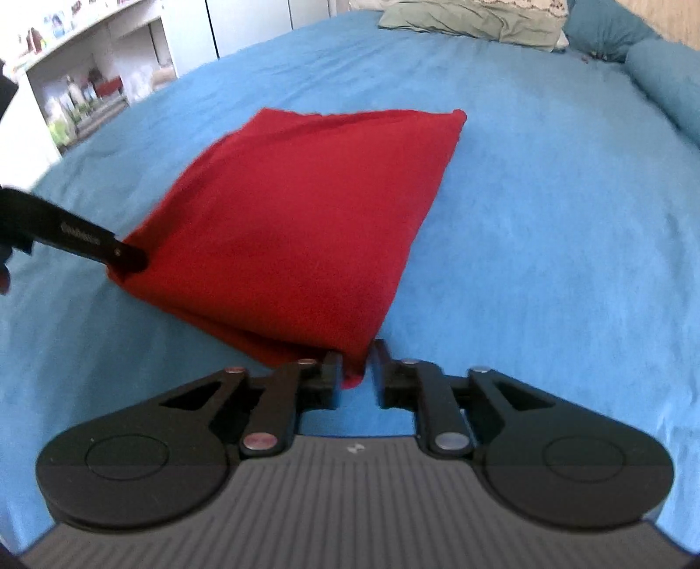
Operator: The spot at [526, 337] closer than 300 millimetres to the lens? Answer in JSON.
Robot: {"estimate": true}
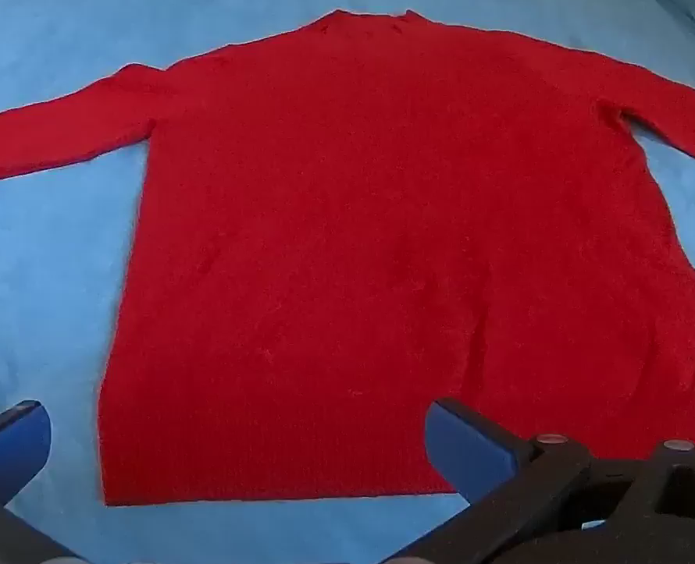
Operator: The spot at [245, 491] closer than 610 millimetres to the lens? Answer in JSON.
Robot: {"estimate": true}
